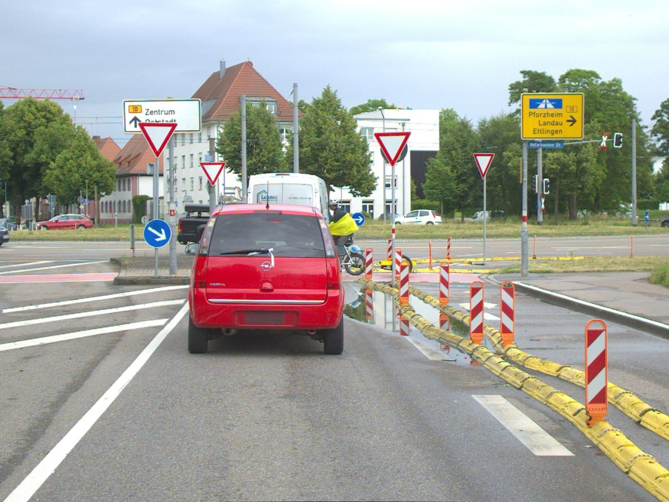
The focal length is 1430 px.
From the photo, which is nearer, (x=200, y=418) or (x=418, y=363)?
(x=200, y=418)

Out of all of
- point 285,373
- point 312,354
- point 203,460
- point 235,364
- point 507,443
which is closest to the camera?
point 203,460

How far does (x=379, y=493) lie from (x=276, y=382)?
4.92 metres

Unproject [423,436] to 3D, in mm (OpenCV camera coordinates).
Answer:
(601, 1242, 9635)

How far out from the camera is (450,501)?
756 centimetres

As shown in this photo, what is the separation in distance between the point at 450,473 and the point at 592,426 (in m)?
1.96

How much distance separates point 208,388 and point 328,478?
4230 millimetres

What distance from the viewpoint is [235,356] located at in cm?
1503

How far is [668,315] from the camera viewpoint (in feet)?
66.4

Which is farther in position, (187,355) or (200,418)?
(187,355)

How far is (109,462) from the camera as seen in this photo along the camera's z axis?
8.64m

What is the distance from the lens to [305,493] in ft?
25.3

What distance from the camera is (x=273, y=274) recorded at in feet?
48.7

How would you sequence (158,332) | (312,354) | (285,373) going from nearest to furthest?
(285,373) < (312,354) < (158,332)

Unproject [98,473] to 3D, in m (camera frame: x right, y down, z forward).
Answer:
(-1.35, 1.27, 8.24)

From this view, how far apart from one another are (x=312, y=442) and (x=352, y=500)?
6.21ft

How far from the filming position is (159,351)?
50.8 feet

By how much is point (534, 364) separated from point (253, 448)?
5.56 meters

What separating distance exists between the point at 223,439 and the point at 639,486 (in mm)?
2911

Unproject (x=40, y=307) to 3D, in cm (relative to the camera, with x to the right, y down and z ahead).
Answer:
(-478, 90, 2328)

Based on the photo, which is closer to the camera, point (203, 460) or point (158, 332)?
point (203, 460)

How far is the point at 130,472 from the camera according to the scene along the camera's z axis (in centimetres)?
828

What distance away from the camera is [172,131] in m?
29.9
